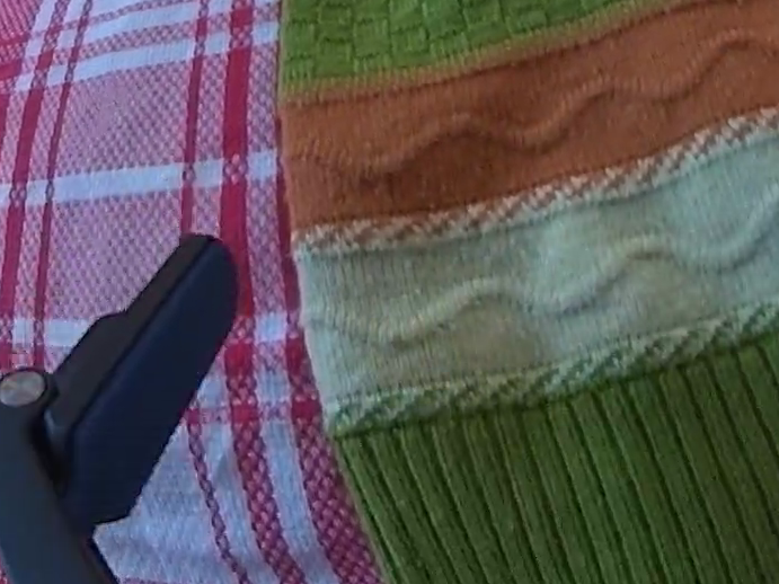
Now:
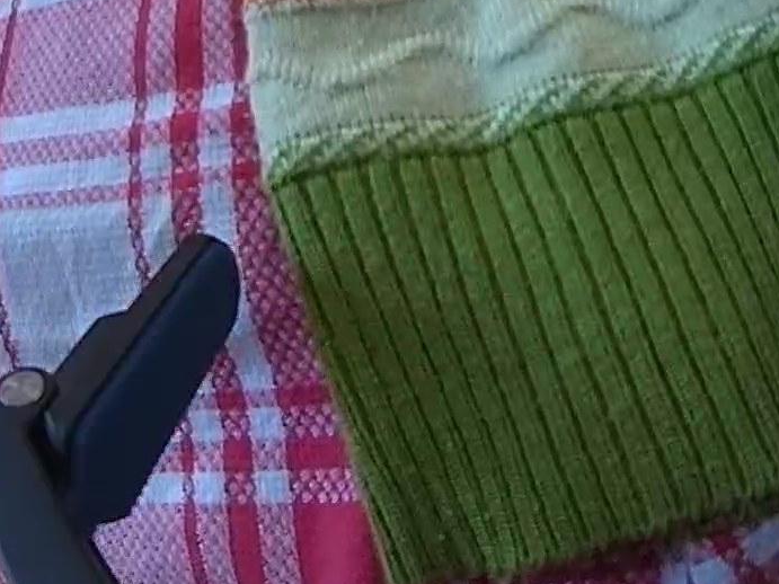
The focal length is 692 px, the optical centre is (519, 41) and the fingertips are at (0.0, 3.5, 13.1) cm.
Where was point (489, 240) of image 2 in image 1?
[551, 496]
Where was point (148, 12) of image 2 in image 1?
[190, 225]
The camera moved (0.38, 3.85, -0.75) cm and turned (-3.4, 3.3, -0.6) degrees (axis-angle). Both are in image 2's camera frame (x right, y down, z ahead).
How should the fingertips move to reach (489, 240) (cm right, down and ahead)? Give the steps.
Match in image 1: (551, 496)
Lens distortion: too large to triangulate
Depth by eye ≈ 11.0 cm
Right of the camera = (x - centre x) × depth / focal length = (489 - 519) × 11.0 / 692 = -0.5 cm
Down from the camera = (y - centre y) × depth / focal length = (240 - 41) × 11.0 / 692 = 3.2 cm
From the fingertips = (right, down, depth) - fingertips = (-0.5, 3.2, 11.0) - (0.0, 3.5, 13.1) = (-0.5, -0.3, -2.1) cm
Would the fingertips close on that exact spot? yes
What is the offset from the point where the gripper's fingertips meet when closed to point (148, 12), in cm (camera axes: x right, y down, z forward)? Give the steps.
Match in image 1: (190, 225)
Lens distortion: too large to triangulate
Depth by eye ≈ 14.2 cm
Right of the camera ≈ -8.5 cm
Down from the camera ≈ -0.6 cm
From the fingertips = (right, down, depth) - fingertips = (-8.5, -0.6, 14.2) - (0.0, 3.5, 13.1) = (-8.5, -4.1, 1.1) cm
Would the fingertips close on that exact spot? no
